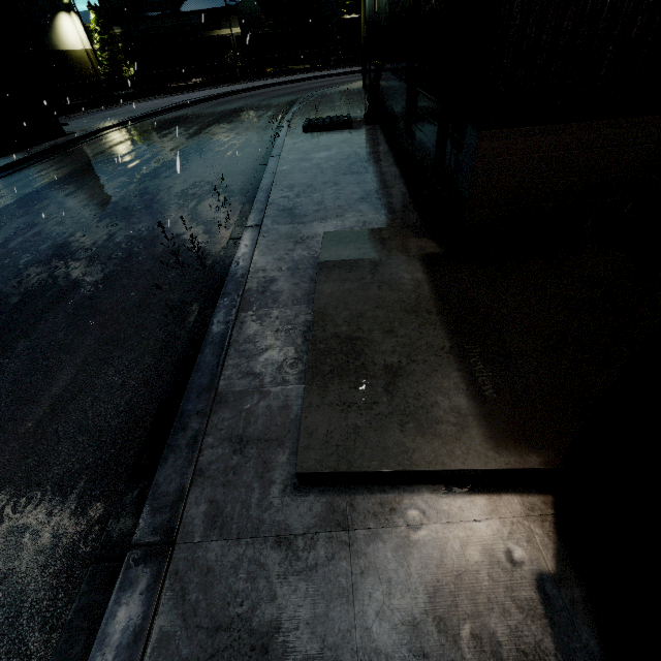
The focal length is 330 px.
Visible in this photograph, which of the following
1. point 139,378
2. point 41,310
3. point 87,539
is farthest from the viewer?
point 41,310

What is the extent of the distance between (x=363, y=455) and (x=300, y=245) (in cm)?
416

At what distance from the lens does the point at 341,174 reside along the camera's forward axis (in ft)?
28.5

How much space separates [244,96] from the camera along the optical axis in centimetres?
2875

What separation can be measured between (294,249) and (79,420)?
150 inches

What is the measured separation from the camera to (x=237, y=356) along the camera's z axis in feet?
12.5

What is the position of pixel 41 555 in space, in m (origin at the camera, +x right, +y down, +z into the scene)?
(-2.31, 1.80, 2.65)

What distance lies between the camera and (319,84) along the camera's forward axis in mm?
31516

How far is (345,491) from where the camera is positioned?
2.56 m

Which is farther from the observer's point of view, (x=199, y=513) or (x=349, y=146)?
(x=349, y=146)

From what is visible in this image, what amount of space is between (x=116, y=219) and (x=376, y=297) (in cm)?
776

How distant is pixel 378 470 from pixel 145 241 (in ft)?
23.3

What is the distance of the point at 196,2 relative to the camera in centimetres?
4966

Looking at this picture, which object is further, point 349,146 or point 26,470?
point 349,146

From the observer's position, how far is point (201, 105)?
85.7 ft

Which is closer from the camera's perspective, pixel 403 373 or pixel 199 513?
pixel 199 513

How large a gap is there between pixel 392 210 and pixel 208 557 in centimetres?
622

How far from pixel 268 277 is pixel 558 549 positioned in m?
4.41

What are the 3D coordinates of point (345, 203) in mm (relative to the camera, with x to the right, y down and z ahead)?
(321, -2708, 7074)

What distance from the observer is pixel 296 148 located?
1135 cm

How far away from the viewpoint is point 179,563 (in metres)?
2.29

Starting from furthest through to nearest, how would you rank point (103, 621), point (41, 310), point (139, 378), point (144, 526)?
1. point (41, 310)
2. point (139, 378)
3. point (144, 526)
4. point (103, 621)

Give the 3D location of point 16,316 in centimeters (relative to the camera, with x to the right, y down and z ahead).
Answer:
(-508, -23, 534)
